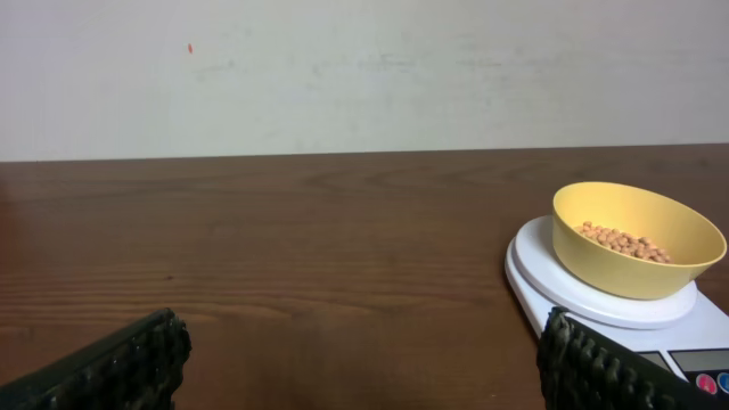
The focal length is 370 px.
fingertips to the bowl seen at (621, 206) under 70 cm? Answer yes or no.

Yes.

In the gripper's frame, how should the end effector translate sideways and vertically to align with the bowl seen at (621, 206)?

Go 23.7 cm right and 8.0 cm down.

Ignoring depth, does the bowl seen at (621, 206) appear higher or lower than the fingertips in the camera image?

The bowl seen at (621, 206) is higher in the camera image.

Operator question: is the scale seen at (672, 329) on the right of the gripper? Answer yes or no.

Yes.

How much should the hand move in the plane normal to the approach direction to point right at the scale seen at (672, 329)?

You'd move 23.1 cm right and 13.3 cm down.

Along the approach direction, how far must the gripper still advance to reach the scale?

It's 13.7 cm.

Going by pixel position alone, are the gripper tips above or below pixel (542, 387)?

The gripper tips appear above pixel (542, 387) in the picture.

